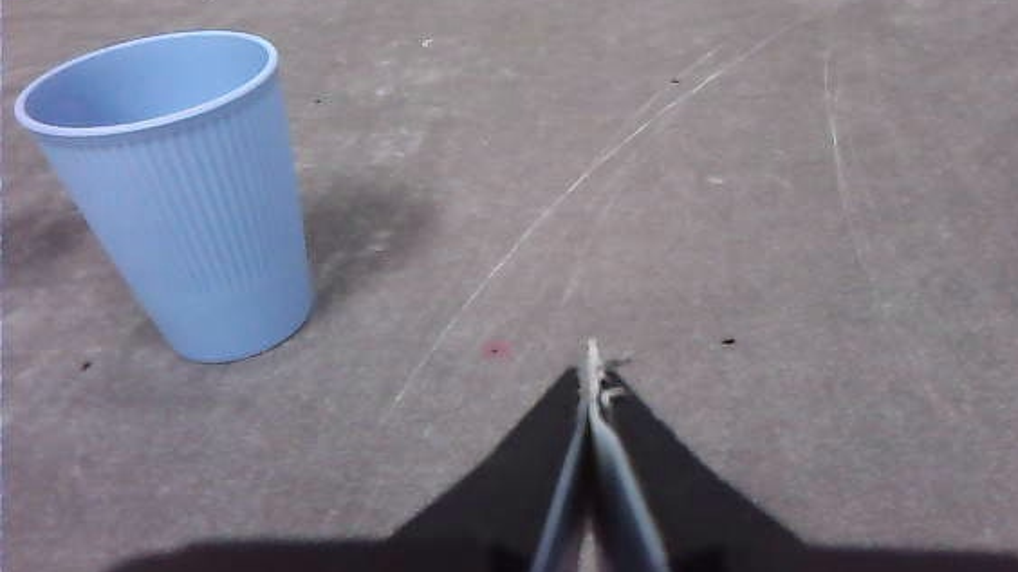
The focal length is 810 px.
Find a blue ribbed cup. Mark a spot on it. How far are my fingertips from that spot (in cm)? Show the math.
Where the fingertips would meet: at (591, 388), depth ≈ 13.4 cm
Blue ribbed cup: at (163, 130), depth ≈ 25.5 cm
Ahead = object depth - fingertip depth = 25.5 - 13.4 = 12.1 cm
Right of the fingertips ≈ -13.4 cm
Down from the fingertips ≈ -5.7 cm
Straight-line distance = √(ahead² + right² + down²) = √(12.1² + (-13.4)² + (-5.7)²) = 18.9 cm
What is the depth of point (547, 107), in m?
0.481
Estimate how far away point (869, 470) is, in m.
0.256
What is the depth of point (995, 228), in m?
0.358
